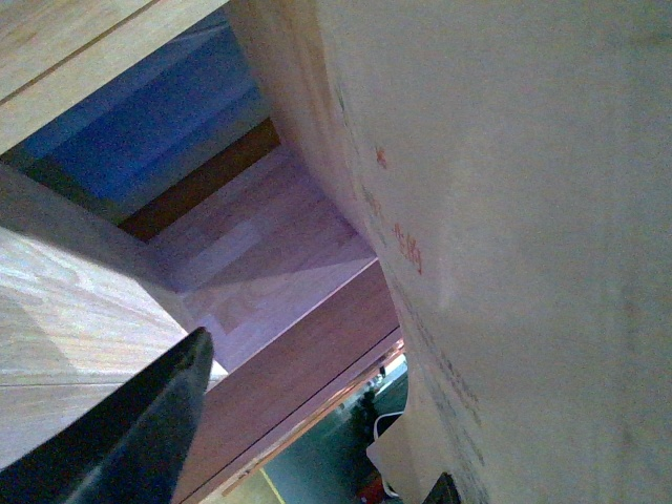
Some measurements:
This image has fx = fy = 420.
Operator: How far into the scene is the surface at <588, 280>, counting from the camera?
Robot: 8.0 cm.
Operator: Give me the range from the camera to the surface at <591, 183>.
Robot: 7.2 cm.
Operator: Distance of the surface at <207, 379> from the lens?
Robot: 9.1 cm.
Operator: What distance is the surface at <322, 385> from the camera at?
Robot: 69.6 cm.
Operator: Depth reading at the surface at <364, 260>?
Robot: 70.4 cm.
Operator: Depth check: which is nearer the camera, the surface at <75, 289> or the surface at <296, 219>?
Robot: The surface at <75, 289>.
